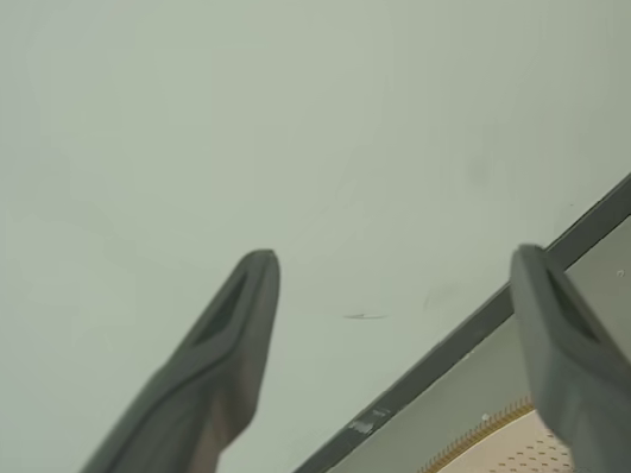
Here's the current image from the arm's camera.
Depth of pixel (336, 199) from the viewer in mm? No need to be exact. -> 641
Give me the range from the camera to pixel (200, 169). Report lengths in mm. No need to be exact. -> 617
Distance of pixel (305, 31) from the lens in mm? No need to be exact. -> 525
